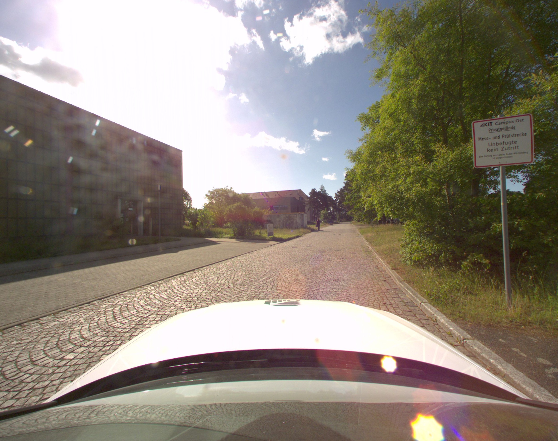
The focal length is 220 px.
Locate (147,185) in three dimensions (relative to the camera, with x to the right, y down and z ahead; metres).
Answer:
(-13.54, -3.52, 22.23)

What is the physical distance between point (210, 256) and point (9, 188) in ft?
46.9

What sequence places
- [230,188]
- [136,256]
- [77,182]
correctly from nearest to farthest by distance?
1. [136,256]
2. [77,182]
3. [230,188]

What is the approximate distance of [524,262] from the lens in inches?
170

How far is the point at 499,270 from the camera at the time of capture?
192 inches

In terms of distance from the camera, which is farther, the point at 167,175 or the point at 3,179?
the point at 167,175

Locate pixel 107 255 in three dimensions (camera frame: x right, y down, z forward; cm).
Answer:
(-719, 142, 907)

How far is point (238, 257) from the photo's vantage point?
9.16 meters

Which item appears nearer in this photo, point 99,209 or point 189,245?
point 189,245

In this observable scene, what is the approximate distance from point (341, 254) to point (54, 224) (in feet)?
63.4

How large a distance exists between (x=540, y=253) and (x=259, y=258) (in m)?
7.30

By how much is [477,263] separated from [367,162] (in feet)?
15.2

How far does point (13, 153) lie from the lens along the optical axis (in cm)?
1336

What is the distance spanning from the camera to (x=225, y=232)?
21.8 meters

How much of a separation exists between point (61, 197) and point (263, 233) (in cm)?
1521

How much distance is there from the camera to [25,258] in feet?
28.5

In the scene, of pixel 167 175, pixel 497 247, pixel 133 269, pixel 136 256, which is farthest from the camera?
pixel 167 175

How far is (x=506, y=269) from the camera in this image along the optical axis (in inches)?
185

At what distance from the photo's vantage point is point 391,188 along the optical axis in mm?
5770

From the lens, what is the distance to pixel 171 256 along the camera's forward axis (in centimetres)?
931

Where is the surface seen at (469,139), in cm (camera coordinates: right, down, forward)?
(308, -129, 348)

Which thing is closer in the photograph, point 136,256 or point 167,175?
point 136,256

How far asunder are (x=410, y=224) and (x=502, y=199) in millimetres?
3215
